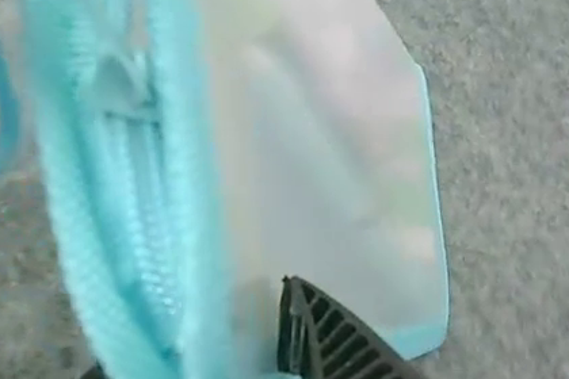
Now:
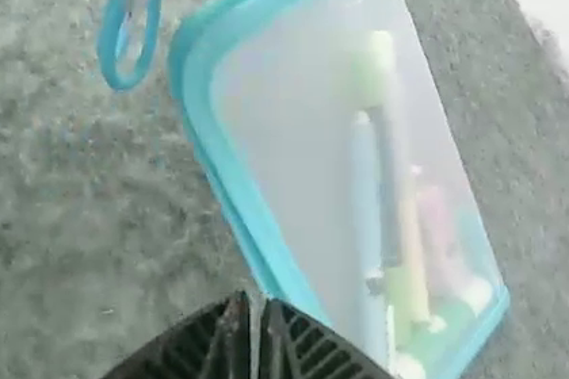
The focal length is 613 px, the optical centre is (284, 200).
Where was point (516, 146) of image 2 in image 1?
[565, 71]
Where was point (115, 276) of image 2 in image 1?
[64, 373]
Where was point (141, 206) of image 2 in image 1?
hidden
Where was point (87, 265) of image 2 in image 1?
[26, 368]
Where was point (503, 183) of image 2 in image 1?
[552, 125]
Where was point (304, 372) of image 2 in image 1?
on the gripper
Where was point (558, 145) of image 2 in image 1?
out of view
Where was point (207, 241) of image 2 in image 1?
hidden
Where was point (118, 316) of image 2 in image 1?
out of view
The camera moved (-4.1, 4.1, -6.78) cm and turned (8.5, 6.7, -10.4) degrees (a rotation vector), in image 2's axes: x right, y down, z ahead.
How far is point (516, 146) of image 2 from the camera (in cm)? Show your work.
In image 1: (565, 71)
Lens distortion: small
With the camera's turn undone = (565, 71) rotated by (-8.5, -6.7, 10.4) degrees = (489, 210)
Shift in y = 210 - 146 = 64 px
Pixels from centre = 210 - 200 = 10 px
Depth = (focal length * move down - pixels from centre * move ahead) / shift = (613 * 4.1 - 10 * (-6.78)) / 64 = (2513.3 - (-67.8)) / 64 = 2581.1 / 64 = 40.3 cm
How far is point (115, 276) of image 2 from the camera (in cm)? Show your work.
In image 1: (64, 373)
Lens distortion: small
With the camera's turn undone = (64, 373) rotated by (-8.5, -6.7, 10.4) degrees = (-75, 433)
Shift in x = -75 - 115 = -190 px
Pixels from centre = -75 - 284 = -359 px
Depth = (focal length * move right - pixels from centre * move ahead) / shift = (613 * (-4.1) - (-359) * (-6.78)) / (-190) = (-2513.3 - 2434.02) / (-190) = -4947.32 / (-190) = 26.0 cm
